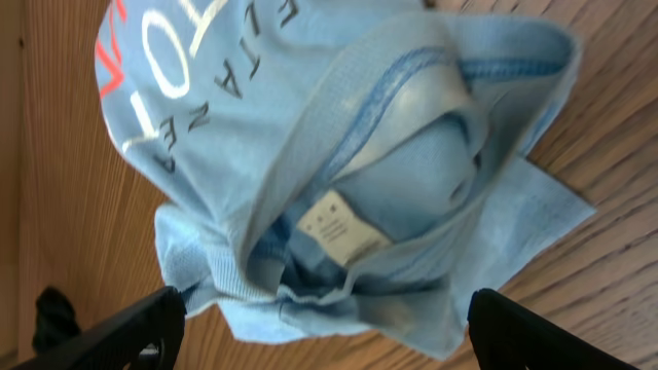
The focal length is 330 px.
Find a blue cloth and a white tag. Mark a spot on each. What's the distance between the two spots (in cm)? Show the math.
Blue cloth: pixel (282, 101), depth ≈ 12.3 cm
White tag: pixel (362, 237), depth ≈ 12.8 cm
Gap in the image plane ≈ 5.9 cm
Depth gap = 12.8 - 12.3 = 0.5 cm
Straight-line distance = sqrt(gap in the image plane^2 + depth gap^2) = sqrt(5.9^2 + 0.5^2) = 5.9 cm
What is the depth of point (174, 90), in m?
0.151
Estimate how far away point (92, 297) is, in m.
0.369
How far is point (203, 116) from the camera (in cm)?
14.3
